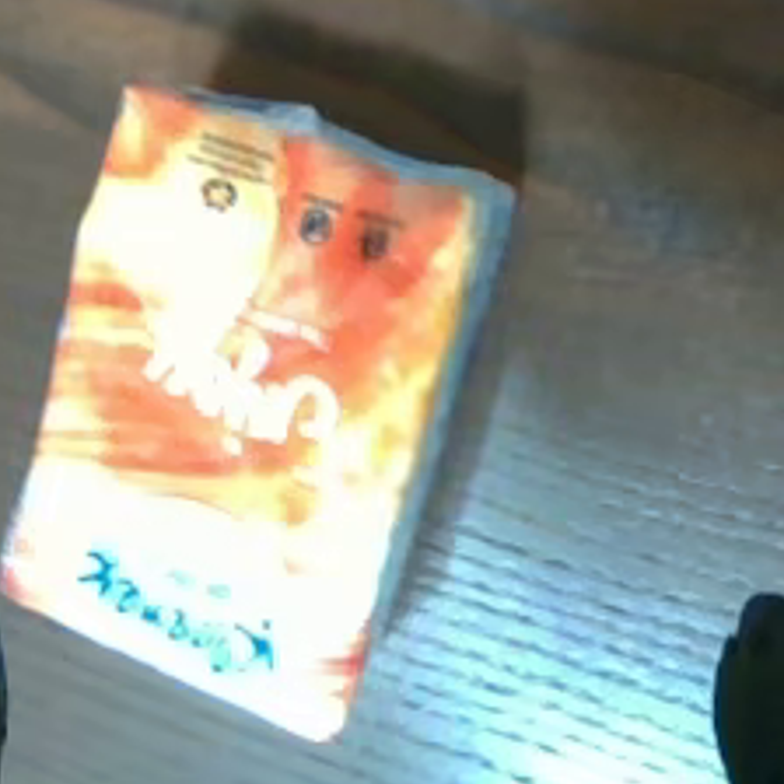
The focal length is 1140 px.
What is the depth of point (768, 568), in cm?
15.1
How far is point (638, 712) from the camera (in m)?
0.158
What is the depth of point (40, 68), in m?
0.182
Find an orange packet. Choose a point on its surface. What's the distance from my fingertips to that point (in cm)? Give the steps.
Where the fingertips would meet: at (340, 659), depth ~ 9.5 cm
Orange packet: at (285, 260), depth ~ 14.0 cm
Ahead = object depth - fingertip depth = 14.0 - 9.5 = 4.5 cm
Right of the fingertips ~ -0.7 cm
Down from the fingertips ~ -3.3 cm
Total distance = sqrt(ahead**2 + right**2 + down**2) = sqrt(4.5**2 + (-0.7)**2 + (-3.3)**2) = 5.6 cm
